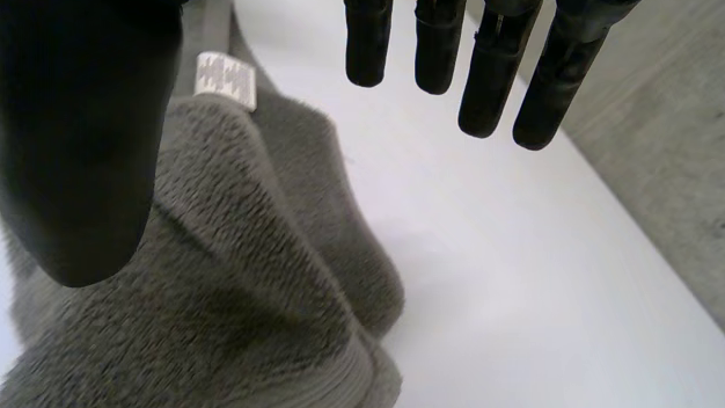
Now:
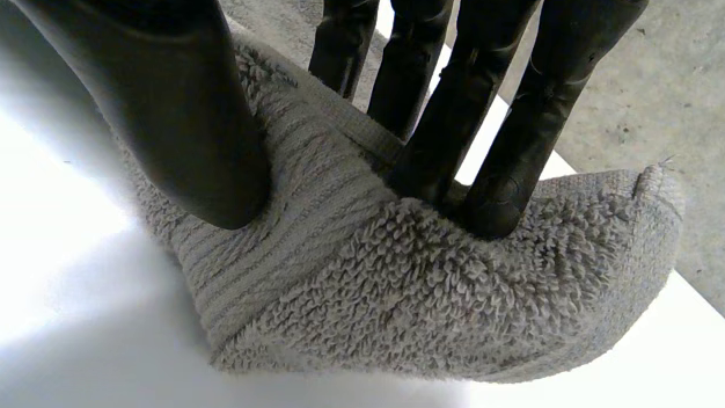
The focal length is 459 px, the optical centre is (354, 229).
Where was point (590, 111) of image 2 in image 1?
[687, 201]
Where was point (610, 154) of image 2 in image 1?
[703, 247]
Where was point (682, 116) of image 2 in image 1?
out of view
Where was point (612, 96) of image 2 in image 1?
[712, 191]
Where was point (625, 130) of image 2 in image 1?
[723, 225]
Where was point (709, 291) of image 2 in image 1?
out of view
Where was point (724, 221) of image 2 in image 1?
out of view
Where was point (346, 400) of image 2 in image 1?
out of view
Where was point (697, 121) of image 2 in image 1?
out of view
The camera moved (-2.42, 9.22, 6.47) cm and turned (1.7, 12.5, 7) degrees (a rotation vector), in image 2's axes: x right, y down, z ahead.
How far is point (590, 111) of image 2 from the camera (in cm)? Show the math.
In image 1: (687, 201)
Lens distortion: small
Without the rotation = (687, 201) rotated by (-1.7, -12.5, -7) degrees = (549, 187)
Parallax in y = 187 - 111 = 76 px
Pixels from centre = 187 - 229 = -42 px
Depth = (focal length * move down - pixels from centre * move ahead) / parallax = (459 * 9.22 - (-42) * 6.47) / 76 = (4231.98 - (-271.74)) / 76 = 4503.72 / 76 = 59.3 cm
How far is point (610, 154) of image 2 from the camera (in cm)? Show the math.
In image 1: (703, 247)
Lens distortion: small
Without the rotation = (703, 247) rotated by (-1.7, -12.5, -7) degrees = (566, 226)
Parallax in y = 226 - 154 = 72 px
Pixels from centre = 226 - 229 = -3 px
Depth = (focal length * move down - pixels from centre * move ahead) / parallax = (459 * 9.22 - (-3) * 6.47) / 72 = (4231.98 - (-19.41)) / 72 = 4251.39 / 72 = 59.0 cm
